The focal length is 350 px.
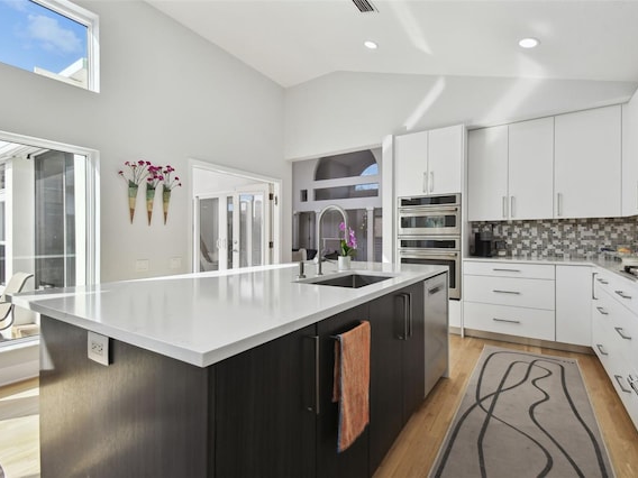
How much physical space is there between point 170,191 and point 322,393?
317 centimetres

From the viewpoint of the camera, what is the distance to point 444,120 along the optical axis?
393 centimetres

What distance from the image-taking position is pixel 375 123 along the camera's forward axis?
450 cm

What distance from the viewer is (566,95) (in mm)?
3198

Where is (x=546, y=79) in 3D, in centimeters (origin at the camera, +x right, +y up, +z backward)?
(224, 157, -329)

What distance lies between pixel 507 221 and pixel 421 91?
1.84 metres

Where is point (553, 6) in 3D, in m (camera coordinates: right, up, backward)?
(1.55, 1.54, -2.21)

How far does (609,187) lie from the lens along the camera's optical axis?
3072mm

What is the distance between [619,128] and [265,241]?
4423 millimetres

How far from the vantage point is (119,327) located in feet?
3.20

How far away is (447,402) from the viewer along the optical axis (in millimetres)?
2230

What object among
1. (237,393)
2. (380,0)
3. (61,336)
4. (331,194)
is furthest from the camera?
(331,194)

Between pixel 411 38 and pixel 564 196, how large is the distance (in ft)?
7.01

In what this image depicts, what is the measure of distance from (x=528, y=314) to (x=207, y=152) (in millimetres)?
3902

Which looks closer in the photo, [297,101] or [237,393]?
[237,393]

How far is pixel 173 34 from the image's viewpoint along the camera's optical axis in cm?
379

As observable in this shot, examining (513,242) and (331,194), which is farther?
(331,194)

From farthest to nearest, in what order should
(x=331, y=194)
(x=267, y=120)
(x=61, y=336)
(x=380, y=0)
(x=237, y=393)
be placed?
(x=331, y=194) → (x=267, y=120) → (x=380, y=0) → (x=61, y=336) → (x=237, y=393)

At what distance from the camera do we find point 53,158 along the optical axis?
302cm

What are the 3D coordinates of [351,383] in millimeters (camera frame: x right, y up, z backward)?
(117, -518, -1236)

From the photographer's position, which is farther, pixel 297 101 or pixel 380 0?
pixel 297 101

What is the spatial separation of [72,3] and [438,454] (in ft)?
14.0

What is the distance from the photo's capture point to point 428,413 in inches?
82.6
